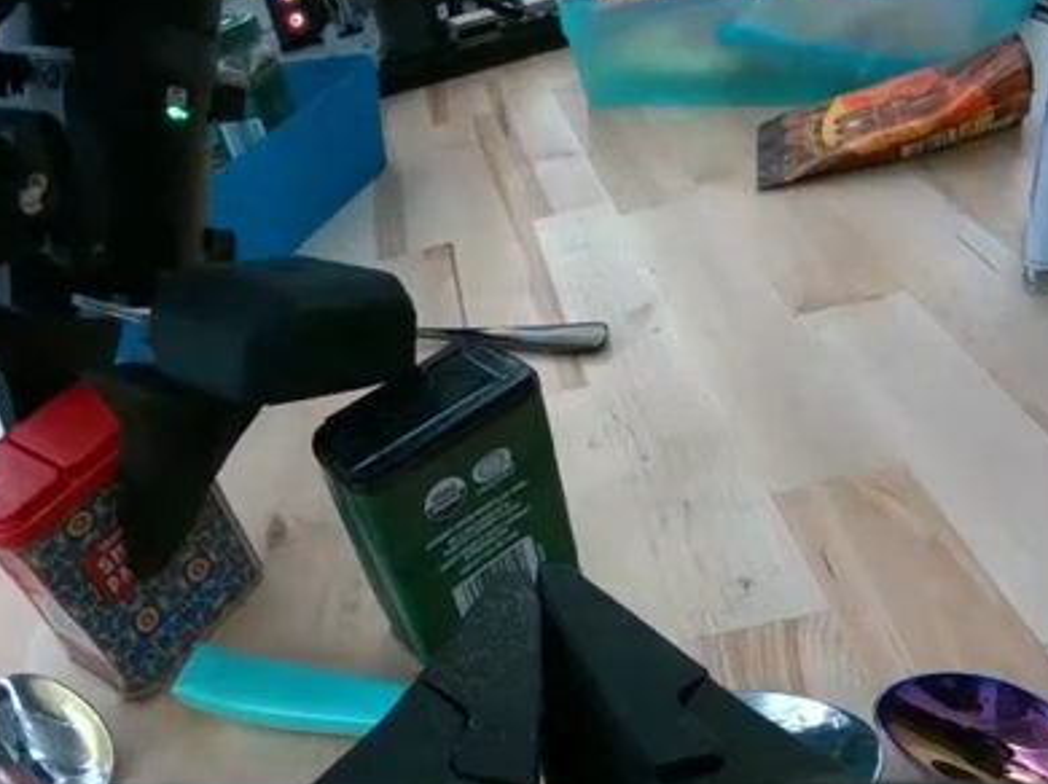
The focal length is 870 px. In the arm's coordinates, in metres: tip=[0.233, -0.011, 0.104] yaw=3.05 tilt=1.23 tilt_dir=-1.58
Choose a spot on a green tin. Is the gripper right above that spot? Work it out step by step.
Green tin: pixel (455, 508)
Going straight down, the gripper lands: below the picture
Gap right in the picture ≈ -0.026 m
Gap up in the picture ≈ 0.093 m
Picture right, in the arm's axes = (cos(yaw), sin(yaw)) = (cos(3.05), sin(3.05)) = (-0.996, 0.091)
Picture up, in the arm's axes = (-sin(yaw), cos(yaw)) = (-0.091, -0.996)
Move = gap right × picture right + gap up × picture up = -0.026 × (-0.996, 0.091) + 0.093 × (-0.091, -0.996) = (0.017, -0.095) m
Goal = tip + move = (0.233, -0.011) + (0.017, -0.095) = (0.250, -0.106) m
Distance to move = √(0.017² + (-0.095)²) = 0.097 m
Lined up (within 0.02 m)? 0.097 ≥ 0.02, so no
